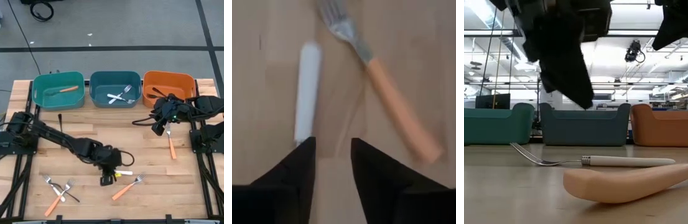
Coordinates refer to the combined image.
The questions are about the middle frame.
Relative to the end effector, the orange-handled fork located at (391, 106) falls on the right.
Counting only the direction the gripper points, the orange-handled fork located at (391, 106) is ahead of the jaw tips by 8.9cm.
